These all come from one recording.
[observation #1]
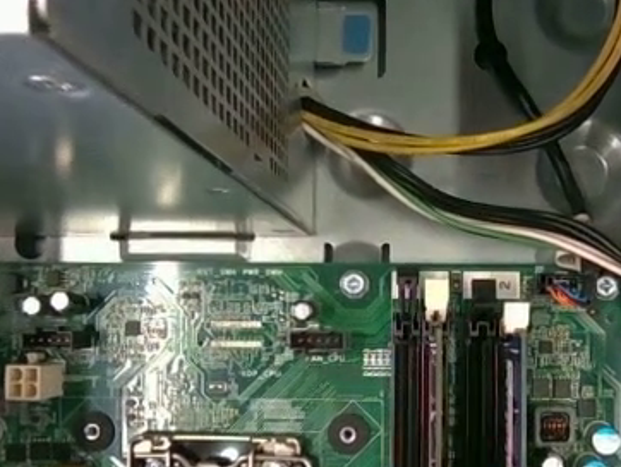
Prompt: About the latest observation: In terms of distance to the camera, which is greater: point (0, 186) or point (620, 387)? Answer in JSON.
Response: {"value": "point (620, 387)"}

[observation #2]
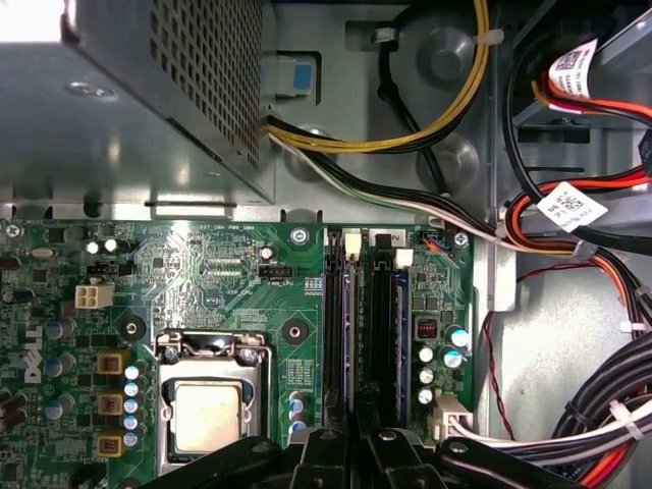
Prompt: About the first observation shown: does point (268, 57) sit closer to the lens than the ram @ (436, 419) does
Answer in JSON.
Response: {"value": true}

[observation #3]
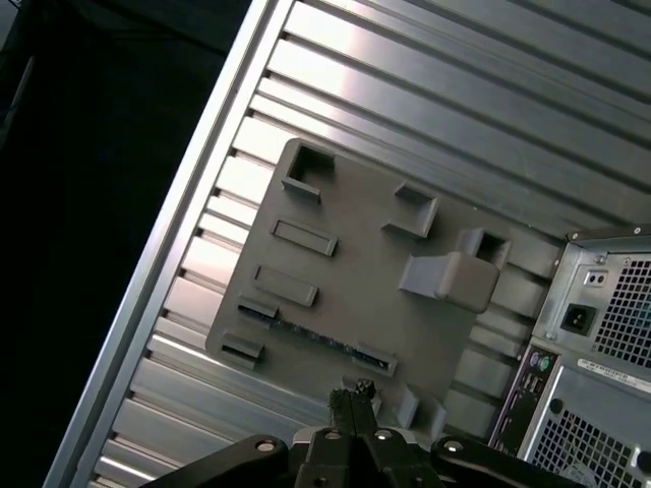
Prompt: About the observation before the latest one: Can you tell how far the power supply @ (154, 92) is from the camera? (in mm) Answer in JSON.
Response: {"value_mm": 64}

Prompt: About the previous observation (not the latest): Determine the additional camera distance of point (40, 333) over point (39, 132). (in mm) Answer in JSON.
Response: {"value_mm": 107}

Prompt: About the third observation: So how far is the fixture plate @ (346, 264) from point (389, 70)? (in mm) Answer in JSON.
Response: {"value_mm": 185}

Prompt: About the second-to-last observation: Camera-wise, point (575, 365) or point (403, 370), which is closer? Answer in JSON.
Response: {"value": "point (403, 370)"}

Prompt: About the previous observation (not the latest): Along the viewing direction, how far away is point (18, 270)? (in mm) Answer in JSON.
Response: {"value_mm": 186}

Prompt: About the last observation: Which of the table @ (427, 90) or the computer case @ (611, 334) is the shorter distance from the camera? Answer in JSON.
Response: {"value": "computer case"}

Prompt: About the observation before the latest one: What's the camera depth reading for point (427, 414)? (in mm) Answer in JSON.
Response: {"value_mm": 171}

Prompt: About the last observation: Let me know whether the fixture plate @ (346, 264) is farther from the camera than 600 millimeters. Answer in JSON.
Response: {"value": false}

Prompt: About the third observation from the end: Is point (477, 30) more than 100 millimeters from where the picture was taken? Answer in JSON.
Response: {"value": true}

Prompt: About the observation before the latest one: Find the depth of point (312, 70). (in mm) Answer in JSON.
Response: {"value_mm": 195}

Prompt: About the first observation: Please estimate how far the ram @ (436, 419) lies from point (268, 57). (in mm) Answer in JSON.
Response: {"value_mm": 102}

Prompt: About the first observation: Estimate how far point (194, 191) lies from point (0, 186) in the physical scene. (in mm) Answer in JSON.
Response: {"value_mm": 36}

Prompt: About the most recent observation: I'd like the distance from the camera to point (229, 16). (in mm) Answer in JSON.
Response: {"value_mm": 1191}

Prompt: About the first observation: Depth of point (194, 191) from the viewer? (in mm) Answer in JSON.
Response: {"value_mm": 140}

